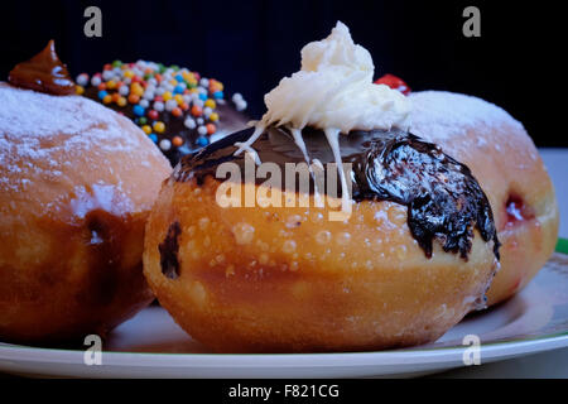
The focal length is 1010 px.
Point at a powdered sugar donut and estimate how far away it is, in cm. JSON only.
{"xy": [497, 177], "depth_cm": 30.1}
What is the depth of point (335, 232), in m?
0.230
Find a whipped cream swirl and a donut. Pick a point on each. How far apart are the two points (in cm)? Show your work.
Whipped cream swirl: pixel (336, 90), depth ≈ 25.1 cm
Donut: pixel (323, 222), depth ≈ 23.0 cm
Difference across the image ≈ 3.3 cm
Depth difference = 25.1 − 23.0 = 2.1 cm
Distance = √(difference across the image² + depth difference²) = √(3.3² + 2.1²) = 3.9 cm
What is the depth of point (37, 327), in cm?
26.4
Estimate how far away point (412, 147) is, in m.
0.250
